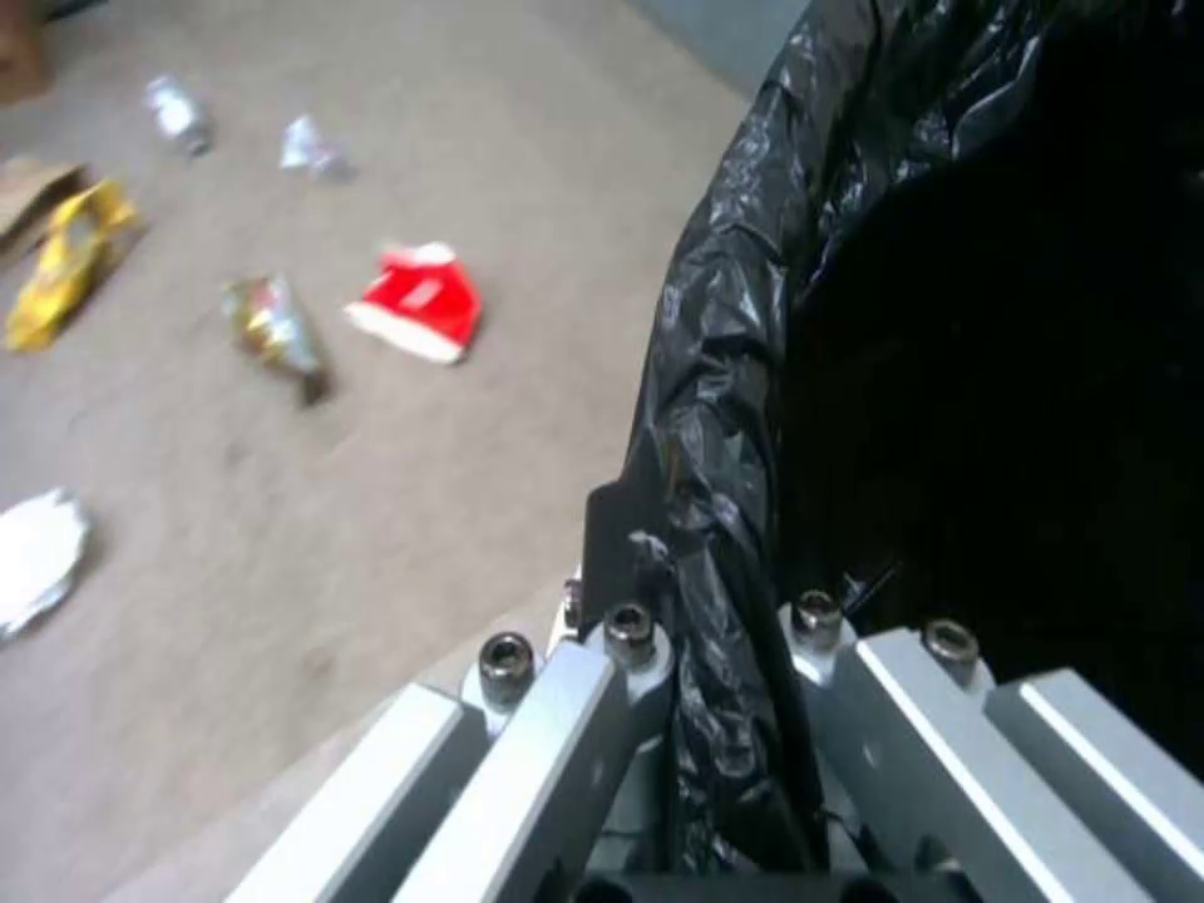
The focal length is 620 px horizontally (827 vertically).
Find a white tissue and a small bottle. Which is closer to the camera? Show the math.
White tissue: at (35, 559), depth ≈ 58.1 cm
Small bottle: at (176, 112), depth ≈ 91.6 cm
Comparison: 58.1 < 91.6
Closer to the camera: white tissue
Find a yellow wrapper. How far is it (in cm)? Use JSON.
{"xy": [64, 258], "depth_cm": 74.5}
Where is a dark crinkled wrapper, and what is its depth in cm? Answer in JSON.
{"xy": [269, 329], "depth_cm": 69.7}
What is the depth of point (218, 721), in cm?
48.8
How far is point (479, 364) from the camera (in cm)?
65.0
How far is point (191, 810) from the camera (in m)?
0.455
